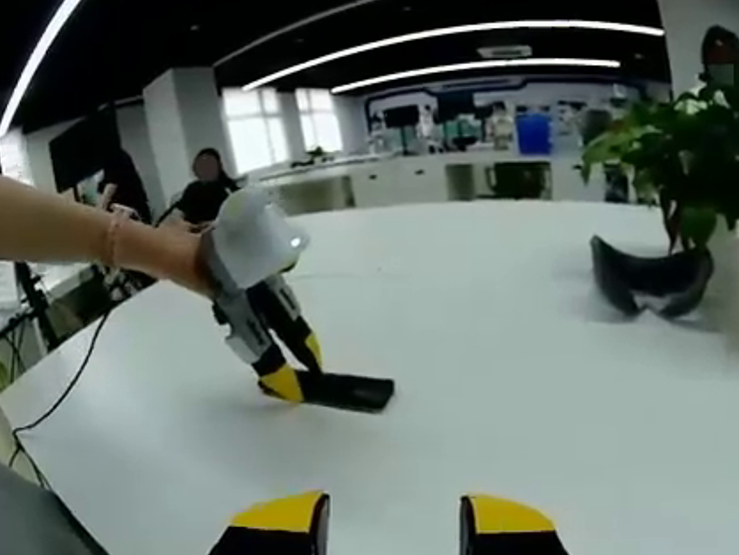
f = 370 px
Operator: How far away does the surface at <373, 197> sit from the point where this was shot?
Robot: 117.7 inches
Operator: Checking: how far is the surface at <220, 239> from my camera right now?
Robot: 11.0 inches
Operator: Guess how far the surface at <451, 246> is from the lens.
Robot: 28.5 inches
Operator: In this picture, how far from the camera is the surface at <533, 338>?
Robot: 15.0 inches
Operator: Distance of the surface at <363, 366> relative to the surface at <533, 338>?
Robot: 7.5 inches
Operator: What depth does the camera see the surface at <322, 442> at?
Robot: 11.6 inches
